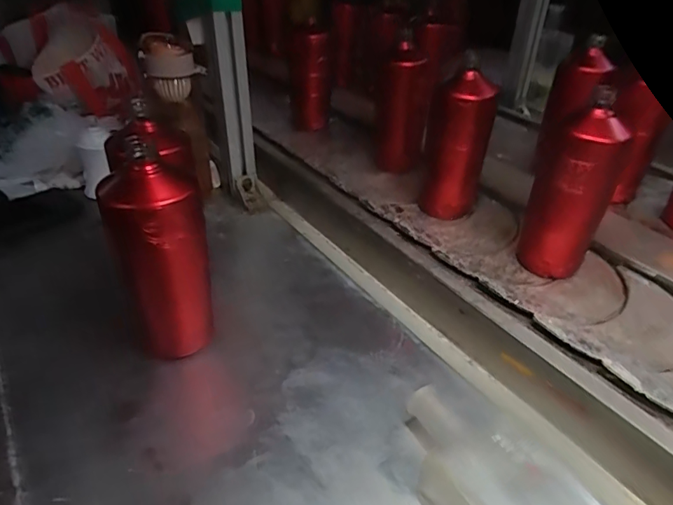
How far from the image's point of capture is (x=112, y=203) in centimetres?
37.9

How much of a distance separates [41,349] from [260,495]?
0.275 metres

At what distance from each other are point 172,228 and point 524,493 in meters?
0.331

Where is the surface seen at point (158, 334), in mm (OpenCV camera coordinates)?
(-174, 80, 463)

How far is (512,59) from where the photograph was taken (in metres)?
1.078

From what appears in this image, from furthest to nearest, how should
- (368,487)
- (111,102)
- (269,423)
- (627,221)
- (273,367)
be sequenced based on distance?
(111,102) → (627,221) → (273,367) → (269,423) → (368,487)

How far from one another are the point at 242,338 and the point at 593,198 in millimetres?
408

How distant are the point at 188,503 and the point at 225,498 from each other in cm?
2.7

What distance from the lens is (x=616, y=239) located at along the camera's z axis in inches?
25.37

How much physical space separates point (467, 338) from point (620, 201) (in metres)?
0.366

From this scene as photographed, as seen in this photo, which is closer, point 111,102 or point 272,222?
point 272,222

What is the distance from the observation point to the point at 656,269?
0.595 m

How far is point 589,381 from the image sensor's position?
431 millimetres

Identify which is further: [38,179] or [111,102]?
[111,102]

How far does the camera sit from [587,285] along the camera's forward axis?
0.559m

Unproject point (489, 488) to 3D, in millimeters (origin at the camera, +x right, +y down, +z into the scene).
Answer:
(110, 169, 340)

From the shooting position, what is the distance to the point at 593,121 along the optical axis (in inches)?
19.27

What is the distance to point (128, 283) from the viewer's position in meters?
0.443

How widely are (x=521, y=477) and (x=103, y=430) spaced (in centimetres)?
34.4

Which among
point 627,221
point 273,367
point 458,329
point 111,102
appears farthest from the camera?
point 111,102

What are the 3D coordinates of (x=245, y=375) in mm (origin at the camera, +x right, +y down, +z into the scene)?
(-89, 121, 467)

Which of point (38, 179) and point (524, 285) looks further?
point (38, 179)

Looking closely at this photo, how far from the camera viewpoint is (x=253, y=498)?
366 mm
